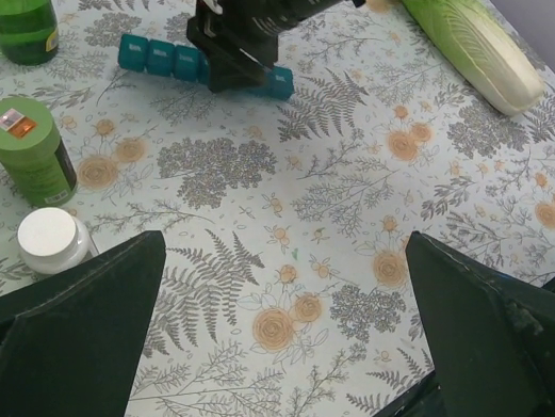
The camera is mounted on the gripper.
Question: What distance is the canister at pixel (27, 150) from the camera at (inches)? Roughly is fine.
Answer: Estimated at 12 in.

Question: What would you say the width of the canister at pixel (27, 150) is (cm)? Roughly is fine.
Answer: Somewhere near 5 cm.

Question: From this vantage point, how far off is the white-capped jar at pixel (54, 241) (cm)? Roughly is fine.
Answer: The camera is 30 cm from the white-capped jar at pixel (54, 241).

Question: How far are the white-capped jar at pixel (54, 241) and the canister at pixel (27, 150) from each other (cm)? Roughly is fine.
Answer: About 7 cm apart.

